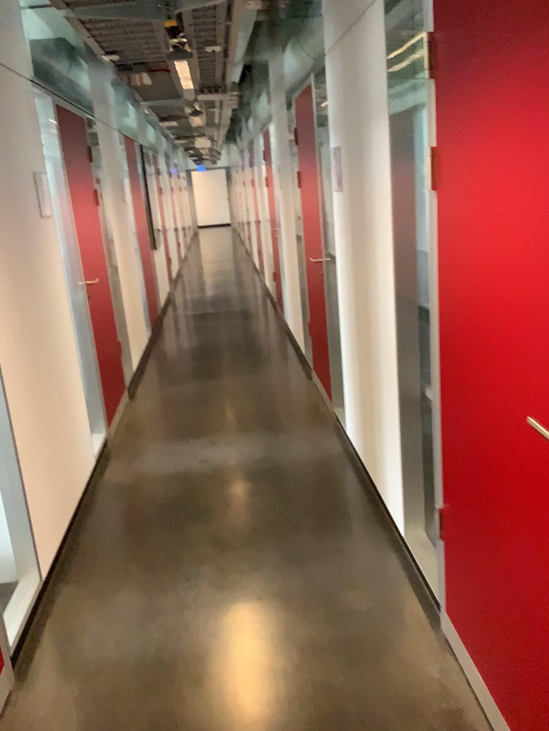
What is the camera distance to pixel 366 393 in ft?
10.7

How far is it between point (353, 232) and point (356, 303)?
32 centimetres

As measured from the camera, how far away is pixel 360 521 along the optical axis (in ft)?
10.6

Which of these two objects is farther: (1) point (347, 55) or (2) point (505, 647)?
(1) point (347, 55)

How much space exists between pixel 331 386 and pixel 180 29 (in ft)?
7.91

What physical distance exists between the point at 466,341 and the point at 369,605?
1.21 metres

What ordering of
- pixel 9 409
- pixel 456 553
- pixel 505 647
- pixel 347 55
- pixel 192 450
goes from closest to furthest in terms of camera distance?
pixel 505 647 < pixel 456 553 < pixel 9 409 < pixel 347 55 < pixel 192 450

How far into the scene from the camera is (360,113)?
9.17 feet

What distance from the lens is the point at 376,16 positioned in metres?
2.42

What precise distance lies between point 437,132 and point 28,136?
80.0 inches

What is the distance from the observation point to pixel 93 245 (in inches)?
178

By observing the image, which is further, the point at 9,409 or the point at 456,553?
the point at 9,409

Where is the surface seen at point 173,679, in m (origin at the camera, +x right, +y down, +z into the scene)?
(-0.34, 1.05, 2.29)

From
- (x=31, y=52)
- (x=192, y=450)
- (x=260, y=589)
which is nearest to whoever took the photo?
(x=260, y=589)

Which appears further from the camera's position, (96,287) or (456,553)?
(96,287)

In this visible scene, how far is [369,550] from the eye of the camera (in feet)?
9.77

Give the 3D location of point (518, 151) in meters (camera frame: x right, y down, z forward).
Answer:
(0.51, -0.45, 1.44)

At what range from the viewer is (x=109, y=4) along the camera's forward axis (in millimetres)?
2754

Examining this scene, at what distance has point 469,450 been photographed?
1.97 metres

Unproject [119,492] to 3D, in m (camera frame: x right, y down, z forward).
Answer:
(-0.86, 0.70, 3.79)

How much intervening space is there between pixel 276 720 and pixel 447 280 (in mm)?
1415

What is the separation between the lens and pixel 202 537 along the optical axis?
3.22 metres

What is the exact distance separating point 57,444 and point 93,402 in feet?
3.44
